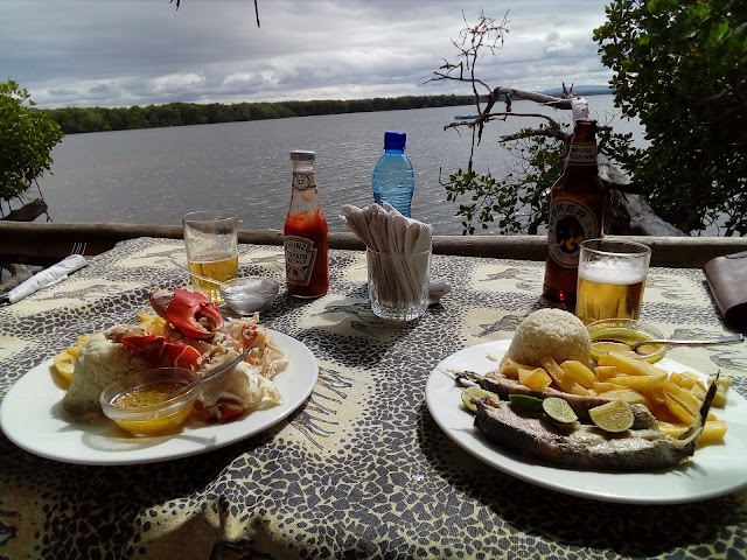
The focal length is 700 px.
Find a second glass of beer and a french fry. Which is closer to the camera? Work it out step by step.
Second glass of beer: at (211, 249), depth ~ 104.7 cm
French fry: at (639, 382), depth ~ 66.5 cm
Depths: 66.5 < 104.7
Closer to the camera: french fry
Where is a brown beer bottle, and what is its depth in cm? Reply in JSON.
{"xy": [573, 212], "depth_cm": 92.9}
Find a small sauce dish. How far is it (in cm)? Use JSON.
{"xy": [151, 401], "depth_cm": 66.8}
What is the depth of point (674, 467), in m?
0.588
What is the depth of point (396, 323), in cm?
93.2
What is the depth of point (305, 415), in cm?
71.1
